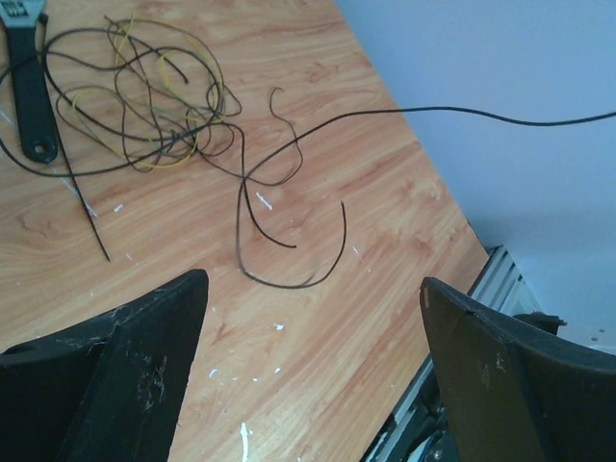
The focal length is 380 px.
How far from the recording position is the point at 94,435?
0.07 m

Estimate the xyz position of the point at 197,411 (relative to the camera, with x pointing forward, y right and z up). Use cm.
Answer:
(32.4, -10.1, -15.4)

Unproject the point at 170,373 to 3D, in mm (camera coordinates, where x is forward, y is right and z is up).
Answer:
(113, -43, -42)

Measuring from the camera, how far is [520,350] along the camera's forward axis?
0.252 feet

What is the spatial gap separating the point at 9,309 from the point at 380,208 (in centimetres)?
44.3

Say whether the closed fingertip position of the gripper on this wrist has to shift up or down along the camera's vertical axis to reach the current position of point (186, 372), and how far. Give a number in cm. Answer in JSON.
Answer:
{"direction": "down", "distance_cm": 2.8}

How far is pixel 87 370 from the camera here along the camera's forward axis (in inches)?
2.83

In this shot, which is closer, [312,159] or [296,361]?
[296,361]

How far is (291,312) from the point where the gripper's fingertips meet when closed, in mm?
272

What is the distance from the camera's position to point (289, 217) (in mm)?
454

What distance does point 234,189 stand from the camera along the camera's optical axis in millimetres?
420

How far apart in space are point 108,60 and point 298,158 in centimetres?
23.5

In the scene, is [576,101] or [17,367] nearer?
[17,367]

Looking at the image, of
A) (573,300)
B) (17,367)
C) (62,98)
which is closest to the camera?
(17,367)

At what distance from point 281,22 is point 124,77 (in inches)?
11.09

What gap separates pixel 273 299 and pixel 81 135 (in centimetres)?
24.3

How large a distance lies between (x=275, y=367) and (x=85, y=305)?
0.18m

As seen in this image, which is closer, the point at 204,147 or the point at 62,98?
the point at 62,98

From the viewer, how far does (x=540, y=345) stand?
8.0cm

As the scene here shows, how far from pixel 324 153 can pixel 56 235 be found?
33.8 centimetres

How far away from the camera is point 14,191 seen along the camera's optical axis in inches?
11.66

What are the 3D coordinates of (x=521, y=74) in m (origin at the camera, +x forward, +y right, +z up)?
(0.606, 0.338, 0.261)

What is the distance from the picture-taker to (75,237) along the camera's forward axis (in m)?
0.31

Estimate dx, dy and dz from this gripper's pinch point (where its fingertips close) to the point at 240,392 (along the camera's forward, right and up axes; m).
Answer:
(0.202, -0.069, -0.130)

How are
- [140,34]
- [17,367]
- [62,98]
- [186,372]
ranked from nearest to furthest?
[17,367]
[186,372]
[62,98]
[140,34]

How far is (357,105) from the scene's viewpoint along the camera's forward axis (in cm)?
61.1

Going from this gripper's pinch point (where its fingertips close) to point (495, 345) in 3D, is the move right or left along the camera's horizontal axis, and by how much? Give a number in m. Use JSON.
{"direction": "right", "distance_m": 0.042}
